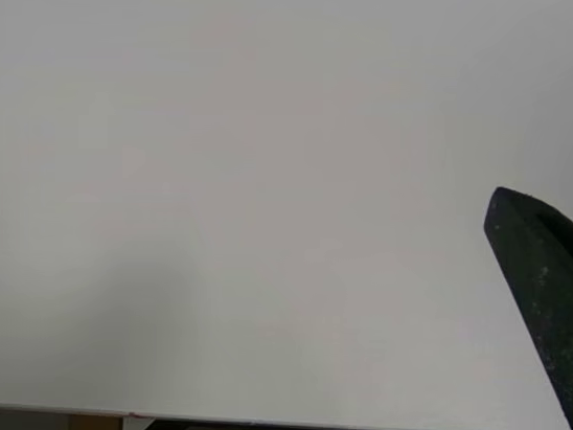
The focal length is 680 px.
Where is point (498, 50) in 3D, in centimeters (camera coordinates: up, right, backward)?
(7.8, 9.9, -33.9)

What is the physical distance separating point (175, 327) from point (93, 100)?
0.118 metres

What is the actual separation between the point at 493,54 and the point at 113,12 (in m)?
0.186

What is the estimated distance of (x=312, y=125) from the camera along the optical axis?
0.319m

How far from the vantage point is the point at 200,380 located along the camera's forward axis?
0.274 metres

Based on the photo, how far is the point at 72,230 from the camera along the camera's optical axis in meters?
0.293

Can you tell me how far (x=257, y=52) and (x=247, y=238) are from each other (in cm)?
9.5

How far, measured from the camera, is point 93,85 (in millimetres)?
320

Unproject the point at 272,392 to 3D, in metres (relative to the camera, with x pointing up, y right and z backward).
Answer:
(-0.072, -0.006, -0.275)

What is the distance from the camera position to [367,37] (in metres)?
0.338

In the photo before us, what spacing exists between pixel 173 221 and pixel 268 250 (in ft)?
0.145

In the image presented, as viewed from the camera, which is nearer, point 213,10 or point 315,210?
point 315,210

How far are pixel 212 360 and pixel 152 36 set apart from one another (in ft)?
0.534

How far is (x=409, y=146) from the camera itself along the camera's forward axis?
1.044 feet

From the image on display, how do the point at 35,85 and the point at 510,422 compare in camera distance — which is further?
the point at 35,85

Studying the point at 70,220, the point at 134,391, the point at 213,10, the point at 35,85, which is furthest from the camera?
the point at 213,10

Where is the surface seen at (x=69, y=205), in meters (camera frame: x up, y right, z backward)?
(0.004, -0.099, -0.297)

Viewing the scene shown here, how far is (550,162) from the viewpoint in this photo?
32.0 centimetres

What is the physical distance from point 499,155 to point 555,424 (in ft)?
0.382

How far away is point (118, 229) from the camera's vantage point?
294mm

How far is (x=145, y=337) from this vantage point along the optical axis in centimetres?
27.9

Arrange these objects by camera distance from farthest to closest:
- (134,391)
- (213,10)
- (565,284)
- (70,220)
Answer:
(213,10)
(70,220)
(134,391)
(565,284)
